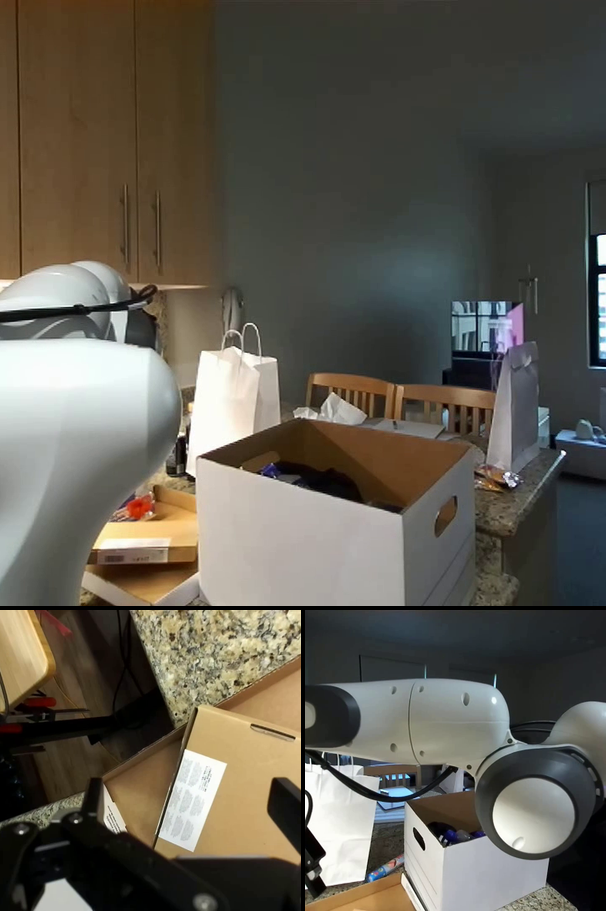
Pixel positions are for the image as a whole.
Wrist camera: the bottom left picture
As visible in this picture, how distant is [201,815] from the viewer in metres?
0.383

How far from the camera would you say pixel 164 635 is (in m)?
0.421

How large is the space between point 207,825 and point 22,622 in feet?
1.301

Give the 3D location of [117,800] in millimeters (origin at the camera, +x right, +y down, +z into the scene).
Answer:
(-55, 67, 502)

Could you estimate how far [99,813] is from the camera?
4.96 inches

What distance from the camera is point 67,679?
162.3 centimetres

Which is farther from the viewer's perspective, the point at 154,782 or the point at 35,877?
the point at 154,782

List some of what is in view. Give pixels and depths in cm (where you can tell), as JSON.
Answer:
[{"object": "floor", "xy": [84, 660], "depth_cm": 155.6}, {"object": "flat brown carton", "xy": [264, 789]}]

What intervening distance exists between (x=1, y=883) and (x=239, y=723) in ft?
0.965

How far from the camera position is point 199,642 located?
40.0cm

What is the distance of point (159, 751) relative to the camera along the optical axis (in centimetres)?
45.1

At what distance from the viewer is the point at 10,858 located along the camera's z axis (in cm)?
9.1

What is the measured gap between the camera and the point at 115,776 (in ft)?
1.628

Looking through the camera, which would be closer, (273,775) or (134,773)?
(273,775)

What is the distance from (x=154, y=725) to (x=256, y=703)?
105.9 cm

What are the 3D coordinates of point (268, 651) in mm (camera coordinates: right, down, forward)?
(136, -126, 365)

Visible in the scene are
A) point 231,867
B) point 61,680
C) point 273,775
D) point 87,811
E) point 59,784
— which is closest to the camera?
point 231,867

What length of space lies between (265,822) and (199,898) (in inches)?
11.81
